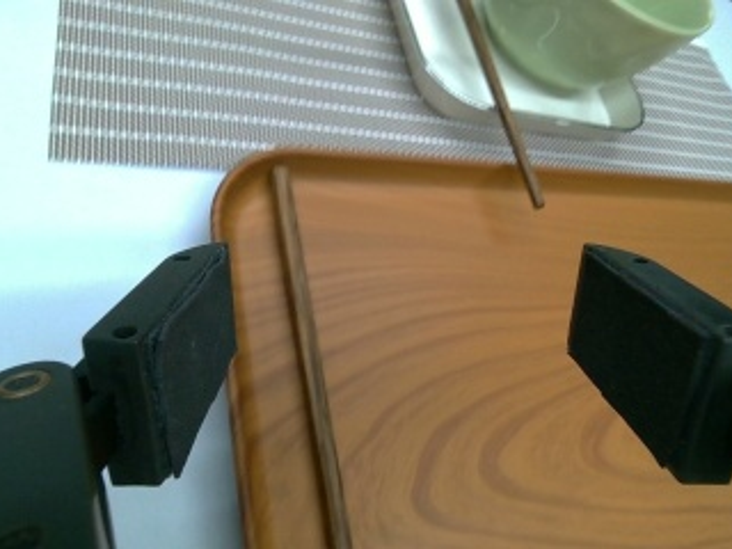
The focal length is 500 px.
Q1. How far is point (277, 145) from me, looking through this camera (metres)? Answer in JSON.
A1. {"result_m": 0.195}

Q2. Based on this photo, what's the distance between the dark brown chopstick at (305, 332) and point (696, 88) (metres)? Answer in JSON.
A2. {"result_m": 0.371}

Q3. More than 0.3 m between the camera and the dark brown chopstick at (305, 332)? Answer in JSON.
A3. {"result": false}

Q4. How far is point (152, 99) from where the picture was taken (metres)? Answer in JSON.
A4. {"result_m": 0.182}

